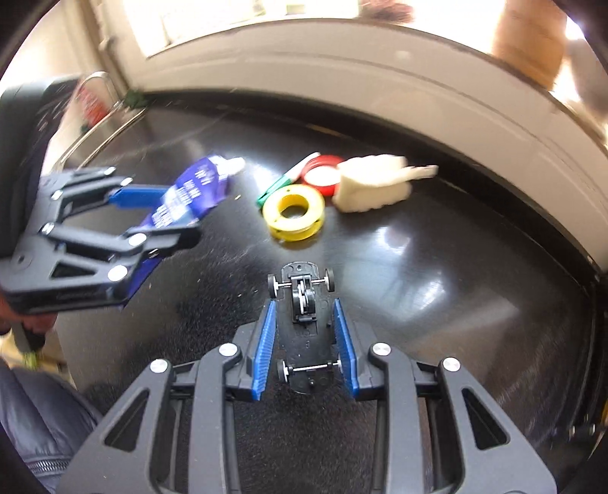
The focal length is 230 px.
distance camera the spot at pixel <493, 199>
9.0 in.
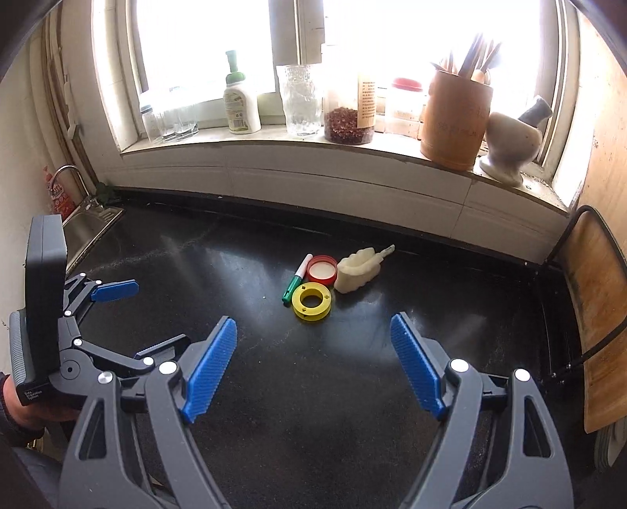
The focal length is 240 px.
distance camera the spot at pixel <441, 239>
15.1 in.
